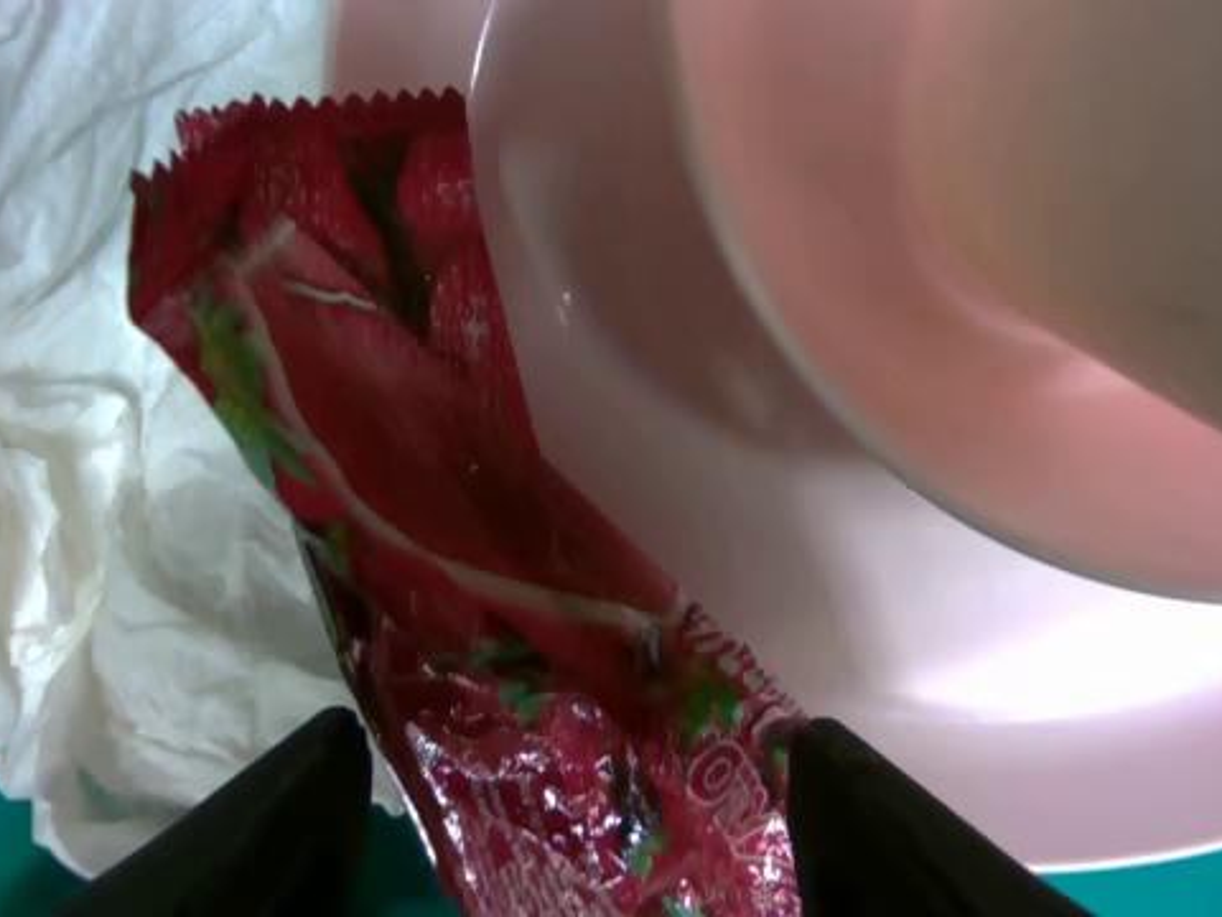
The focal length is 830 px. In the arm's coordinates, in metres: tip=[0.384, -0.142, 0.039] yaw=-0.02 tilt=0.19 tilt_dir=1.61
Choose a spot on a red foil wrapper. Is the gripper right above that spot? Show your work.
Red foil wrapper: at (584, 722)
Where the gripper would land: (576, 753)
Gap right in the picture ≈ 0.001 m
Gap up in the picture ≈ 0.006 m
Picture right, in the arm's axes = (cos(yaw), sin(yaw)) = (cos(-0.02), sin(-0.02)) = (1.000, -0.020)
Picture up, in the arm's axes = (-sin(yaw), cos(yaw)) = (0.020, 1.000)
Move = gap right * picture right + gap up * picture up = 0.001 * (1.000, -0.020) + 0.006 * (0.020, 1.000) = (0.001, 0.006) m
Target = tip + move = (0.384, -0.142) + (0.001, 0.006) = (0.385, -0.136) m
Distance to move = sqrt(0.001^2 + 0.006^2) = 0.006 m
Lined up (within 0.02 m)? 0.006 < 0.02, so yes
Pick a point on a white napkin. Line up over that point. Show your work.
White napkin: at (1, 449)
Where the gripper would land: (576, 753)
Gap right in the picture ≈ -0.075 m
Gap up in the picture ≈ 0.031 m
Picture right, in the arm's axes = (cos(yaw), sin(yaw)) = (cos(-0.02), sin(-0.02)) = (1.000, -0.020)
Picture up, in the arm's axes = (-sin(yaw), cos(yaw)) = (0.020, 1.000)
Move = gap right * picture right + gap up * picture up = -0.075 * (1.000, -0.020) + 0.031 * (0.020, 1.000) = (-0.074, 0.033) m
Target = tip + move = (0.384, -0.142) + (-0.074, 0.033) = (0.310, -0.109) m
Distance to move = sqrt((-0.074)^2 + 0.033^2) = 0.081 m
Lined up before moving (within 0.02 m)? 0.081 >= 0.02, so no
